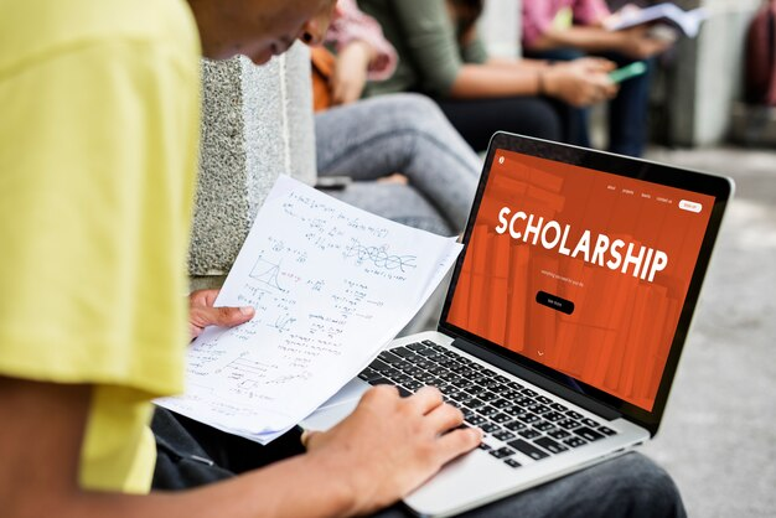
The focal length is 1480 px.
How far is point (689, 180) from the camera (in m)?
1.25
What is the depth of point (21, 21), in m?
0.95
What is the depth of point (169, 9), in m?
0.97
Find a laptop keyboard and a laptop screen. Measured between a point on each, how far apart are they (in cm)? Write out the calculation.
Laptop keyboard: at (487, 402), depth ≈ 129.0 cm
Laptop screen: at (580, 270), depth ≈ 131.7 cm
Gap across the image ≈ 14.3 cm
Depth gap = 131.7 − 129.0 = 2.7 cm
Straight-line distance = √(gap across the image² + depth gap²) = √(14.3² + 2.7²) = 14.6 cm
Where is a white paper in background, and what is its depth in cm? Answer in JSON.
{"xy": [308, 310], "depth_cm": 138.6}
